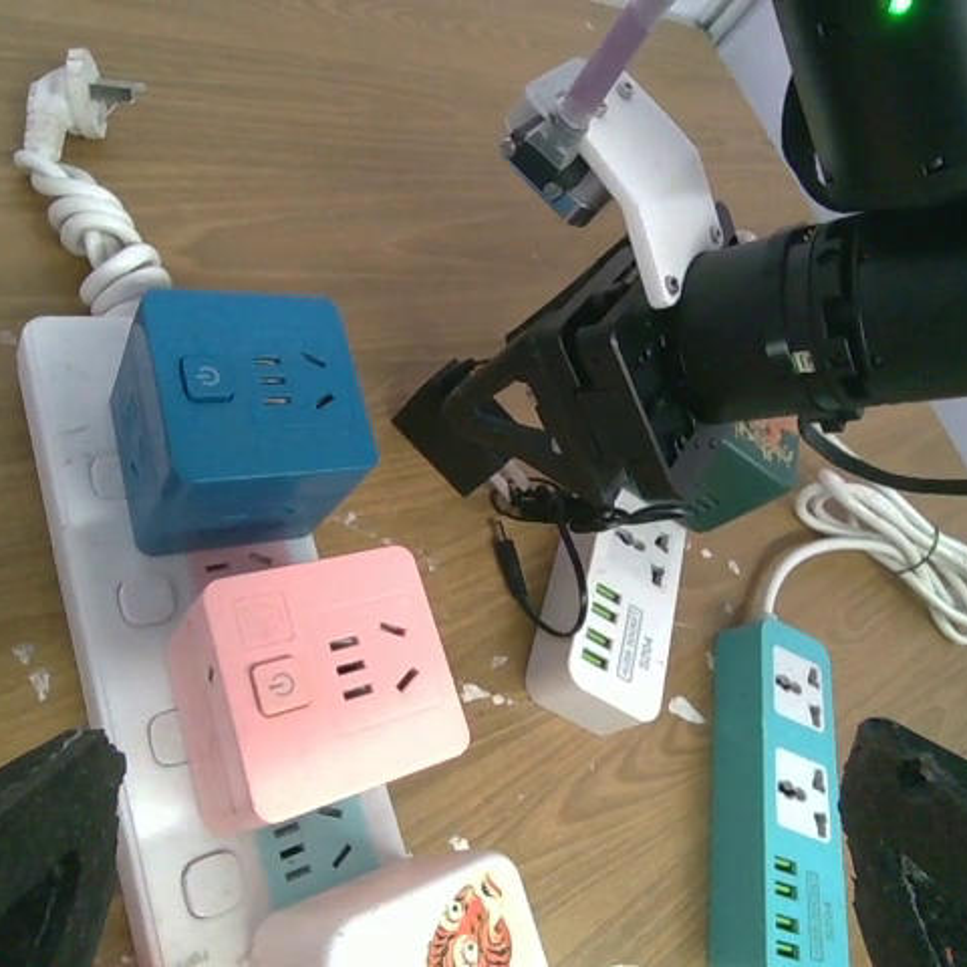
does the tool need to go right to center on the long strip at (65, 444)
no
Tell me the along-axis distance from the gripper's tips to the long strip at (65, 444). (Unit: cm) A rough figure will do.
16 cm
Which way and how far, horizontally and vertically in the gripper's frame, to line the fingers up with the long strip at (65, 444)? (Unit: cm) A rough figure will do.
left by 13 cm and down by 2 cm
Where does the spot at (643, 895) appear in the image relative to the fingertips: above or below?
below
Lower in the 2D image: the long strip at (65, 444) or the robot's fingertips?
the robot's fingertips
